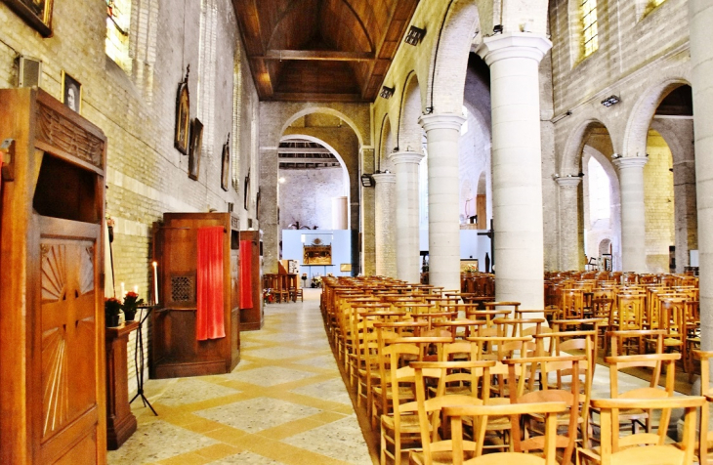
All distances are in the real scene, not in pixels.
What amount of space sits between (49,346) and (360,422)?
101 inches

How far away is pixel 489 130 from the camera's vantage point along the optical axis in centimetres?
2019

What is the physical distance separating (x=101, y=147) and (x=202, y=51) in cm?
753

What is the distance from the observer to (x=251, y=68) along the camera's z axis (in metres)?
16.0

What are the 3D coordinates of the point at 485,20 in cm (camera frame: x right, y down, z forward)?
(195, -320, 741)

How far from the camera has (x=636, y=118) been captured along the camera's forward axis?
43.0ft

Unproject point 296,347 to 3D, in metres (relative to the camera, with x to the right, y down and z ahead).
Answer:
(-0.93, 1.77, 7.59)

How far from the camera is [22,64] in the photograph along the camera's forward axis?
3160 mm

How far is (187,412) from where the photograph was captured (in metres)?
4.36

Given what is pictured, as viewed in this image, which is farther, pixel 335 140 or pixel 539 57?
pixel 335 140

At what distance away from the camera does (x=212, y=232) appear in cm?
591

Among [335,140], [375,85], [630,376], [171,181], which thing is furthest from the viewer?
[335,140]

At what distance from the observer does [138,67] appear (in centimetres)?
566

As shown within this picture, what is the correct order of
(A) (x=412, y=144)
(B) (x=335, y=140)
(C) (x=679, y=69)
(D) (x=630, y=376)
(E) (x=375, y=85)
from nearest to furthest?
(D) (x=630, y=376), (C) (x=679, y=69), (A) (x=412, y=144), (E) (x=375, y=85), (B) (x=335, y=140)

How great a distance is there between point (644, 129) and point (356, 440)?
43.0 ft

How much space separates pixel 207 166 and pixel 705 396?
28.9ft

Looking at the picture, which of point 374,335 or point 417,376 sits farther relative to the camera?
point 374,335

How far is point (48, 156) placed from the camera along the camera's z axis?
260 centimetres

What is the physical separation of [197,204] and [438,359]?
6395 millimetres

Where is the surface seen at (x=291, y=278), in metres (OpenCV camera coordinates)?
(-2.14, 1.53, 16.17)

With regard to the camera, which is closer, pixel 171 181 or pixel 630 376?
pixel 630 376

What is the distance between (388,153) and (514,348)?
15.4 meters

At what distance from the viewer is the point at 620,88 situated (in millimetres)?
13508
